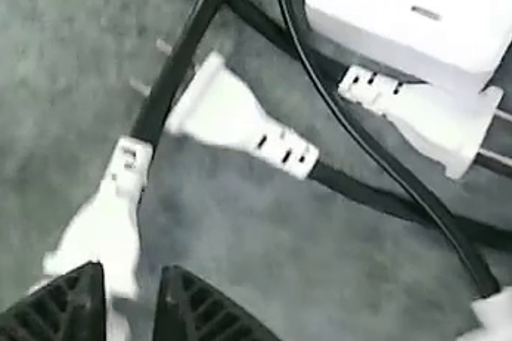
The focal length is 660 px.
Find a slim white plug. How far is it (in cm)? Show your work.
Location: (217, 112)
Opposite edges: (187, 89), (313, 166)
Apparent size = sqrt((313 - 187)**2 + (166 - 89)**2) = 148 px
Physical size ~ 3.9 cm
Depth = focal length * physical size / apparent size = 660 * 3.9 / 148 = 17.4 cm
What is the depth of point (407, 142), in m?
0.18
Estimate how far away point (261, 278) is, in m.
0.18
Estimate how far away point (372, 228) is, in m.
0.18
